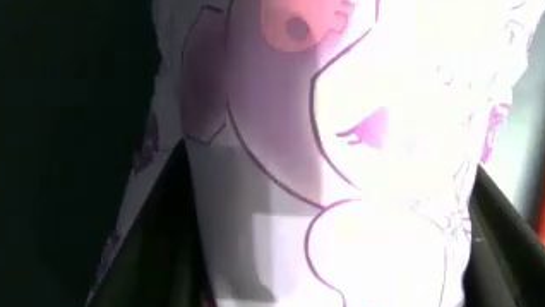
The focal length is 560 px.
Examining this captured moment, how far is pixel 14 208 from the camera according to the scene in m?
0.214

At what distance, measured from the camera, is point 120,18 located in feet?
0.729

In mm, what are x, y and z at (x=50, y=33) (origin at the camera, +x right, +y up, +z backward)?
(-85, 46, -220)

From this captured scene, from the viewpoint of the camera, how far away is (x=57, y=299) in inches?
8.31

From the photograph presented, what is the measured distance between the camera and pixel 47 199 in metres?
0.215

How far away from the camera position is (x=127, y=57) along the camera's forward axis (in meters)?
0.221

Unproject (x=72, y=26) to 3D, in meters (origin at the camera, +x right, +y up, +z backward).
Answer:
(-0.077, 0.048, -0.221)

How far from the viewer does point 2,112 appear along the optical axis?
21.6 cm

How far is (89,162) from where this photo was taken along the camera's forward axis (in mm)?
217

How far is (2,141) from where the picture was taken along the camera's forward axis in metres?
0.215

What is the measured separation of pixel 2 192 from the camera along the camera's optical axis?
0.701 ft

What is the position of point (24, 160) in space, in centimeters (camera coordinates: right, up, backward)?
(-9.4, -0.3, -21.6)
